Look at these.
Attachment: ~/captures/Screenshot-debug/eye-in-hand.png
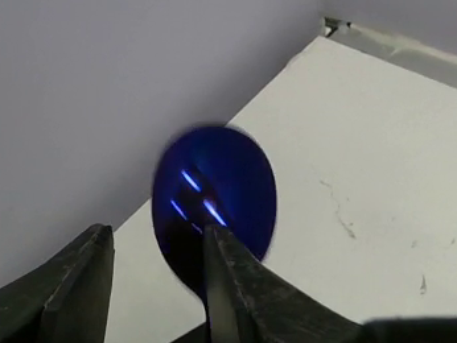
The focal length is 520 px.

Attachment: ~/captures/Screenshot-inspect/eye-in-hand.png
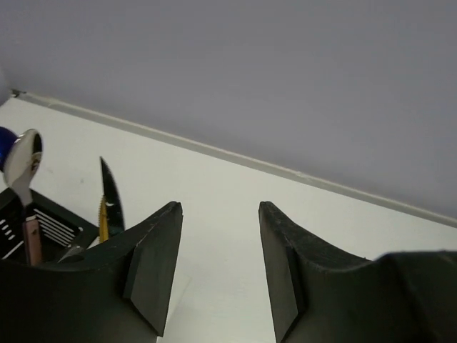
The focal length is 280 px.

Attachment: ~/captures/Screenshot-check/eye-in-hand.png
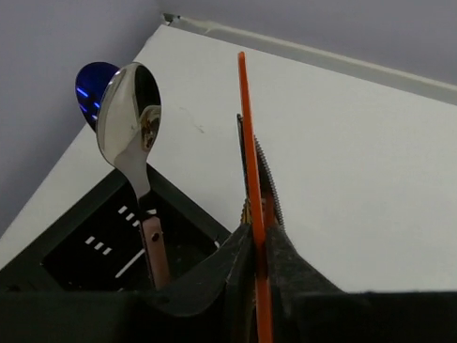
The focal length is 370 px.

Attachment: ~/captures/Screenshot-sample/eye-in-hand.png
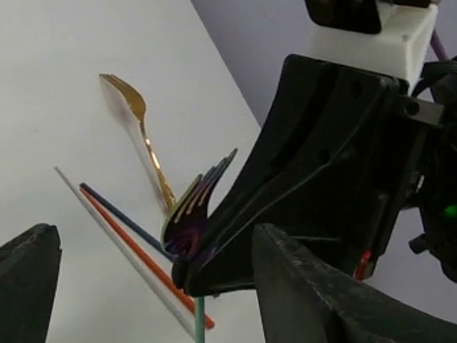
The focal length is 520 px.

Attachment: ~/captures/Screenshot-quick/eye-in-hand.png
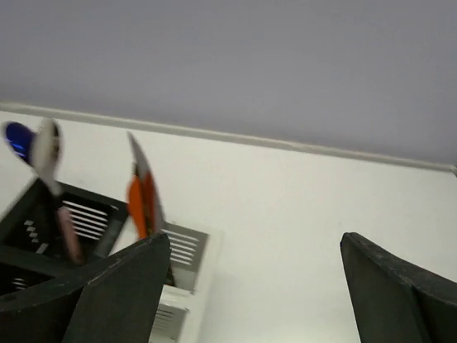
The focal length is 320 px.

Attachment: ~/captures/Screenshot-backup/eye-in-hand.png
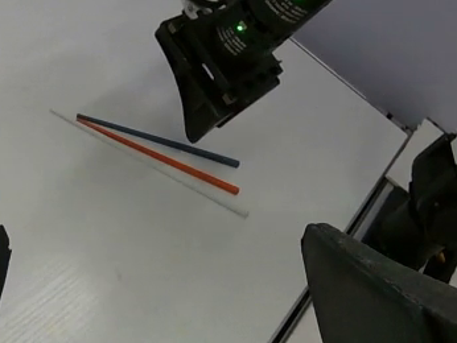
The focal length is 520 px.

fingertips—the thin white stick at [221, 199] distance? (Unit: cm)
Roughly 39.7 centimeters.
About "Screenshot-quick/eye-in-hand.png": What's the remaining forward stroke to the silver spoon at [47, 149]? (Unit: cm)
Roughly 15.6 centimeters.
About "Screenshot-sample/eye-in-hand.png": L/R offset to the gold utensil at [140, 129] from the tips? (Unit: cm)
Left: 2.9 centimeters.
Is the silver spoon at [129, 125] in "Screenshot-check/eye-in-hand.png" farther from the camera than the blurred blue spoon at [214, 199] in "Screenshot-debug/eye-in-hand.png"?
Yes.
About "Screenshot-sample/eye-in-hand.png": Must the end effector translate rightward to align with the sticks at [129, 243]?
No.
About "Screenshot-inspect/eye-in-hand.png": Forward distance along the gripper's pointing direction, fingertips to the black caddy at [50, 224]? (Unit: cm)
Roughly 7.2 centimeters.
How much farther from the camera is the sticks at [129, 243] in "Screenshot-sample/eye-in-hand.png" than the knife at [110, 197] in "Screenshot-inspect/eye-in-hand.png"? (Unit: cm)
21.9 centimeters.
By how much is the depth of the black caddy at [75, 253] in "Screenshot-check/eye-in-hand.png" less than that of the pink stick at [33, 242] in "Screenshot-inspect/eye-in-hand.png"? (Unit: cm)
5.7 centimeters.
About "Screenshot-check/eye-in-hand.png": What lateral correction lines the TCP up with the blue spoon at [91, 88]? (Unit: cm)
Left: 9.8 centimeters.
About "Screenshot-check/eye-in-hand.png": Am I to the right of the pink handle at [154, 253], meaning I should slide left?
Yes.
